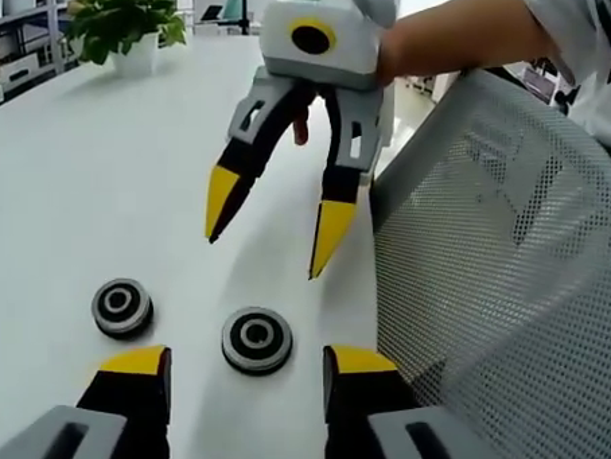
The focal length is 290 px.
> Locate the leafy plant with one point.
(120, 15)
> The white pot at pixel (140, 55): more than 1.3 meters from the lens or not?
nope
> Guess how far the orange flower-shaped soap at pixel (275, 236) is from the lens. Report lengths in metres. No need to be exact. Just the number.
not found
